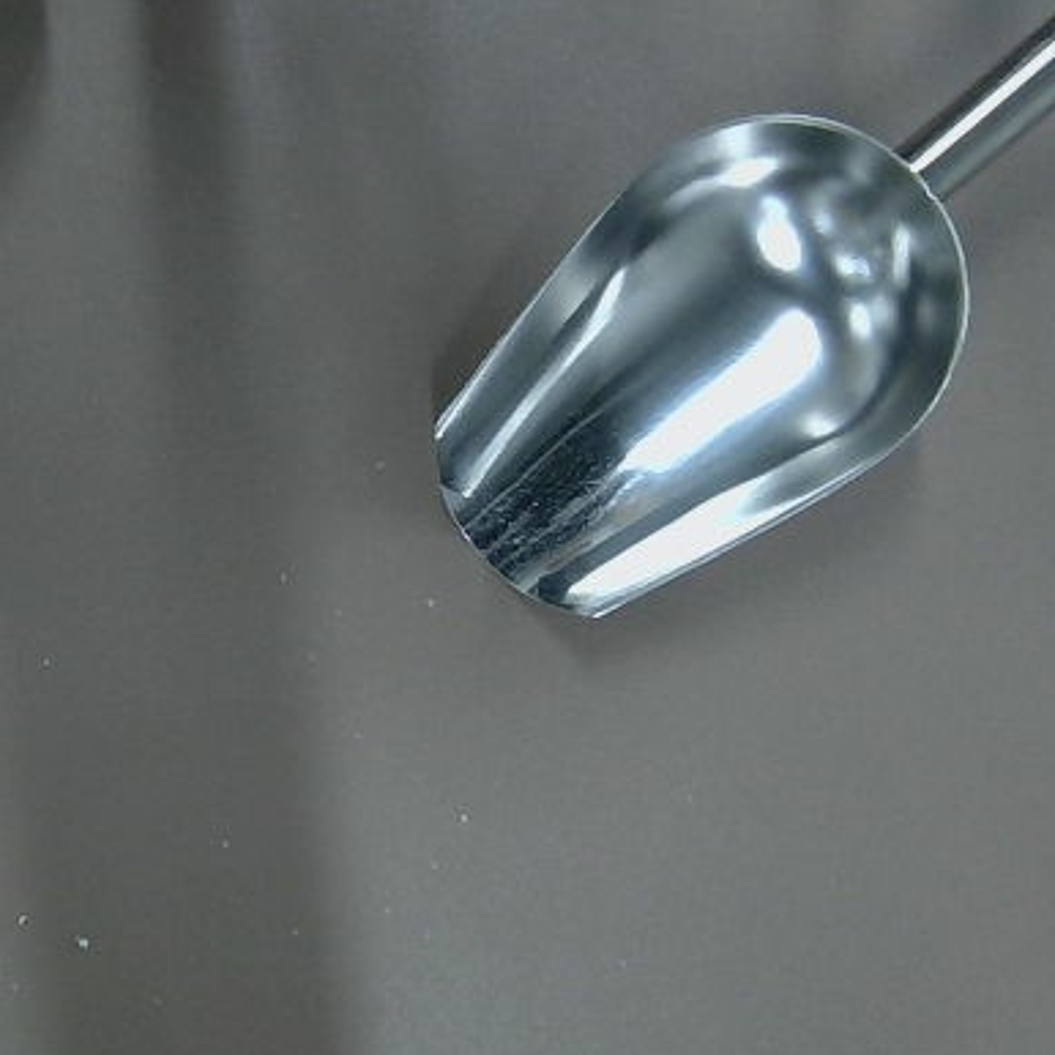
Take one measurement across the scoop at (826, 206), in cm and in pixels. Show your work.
Actual span ≈ 8.0 cm
Opposite edges: (742, 122), (960, 340)
Span in pixels = √((960 − 742)² + (340 − 122)²) = 308 px
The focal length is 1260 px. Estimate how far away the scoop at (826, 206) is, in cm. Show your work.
Depth = focal length × actual span / span in pixels = 1260 × 8.0 / 308 = 32.7 cm
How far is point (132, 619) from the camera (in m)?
0.37
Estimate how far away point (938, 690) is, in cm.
36.2
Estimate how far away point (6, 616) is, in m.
0.37
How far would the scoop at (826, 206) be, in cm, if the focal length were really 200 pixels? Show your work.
Depth = focal length × actual span / span in pixels = 200 × 8.0 / 308 = 5.2 cm
